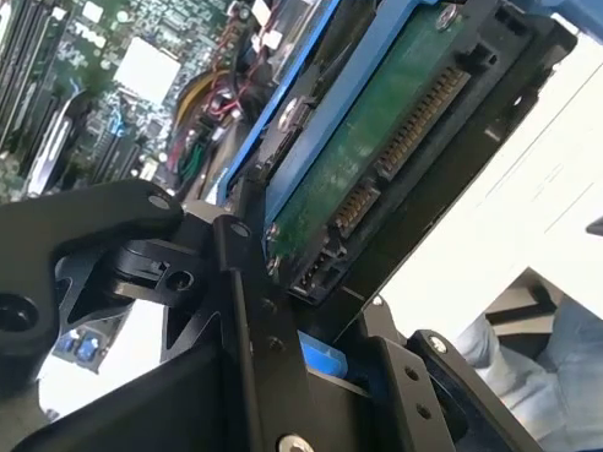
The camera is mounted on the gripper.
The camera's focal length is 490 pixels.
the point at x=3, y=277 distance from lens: 6.9 centimetres
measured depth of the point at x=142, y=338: 37.1 centimetres
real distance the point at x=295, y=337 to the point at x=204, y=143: 37.6 centimetres
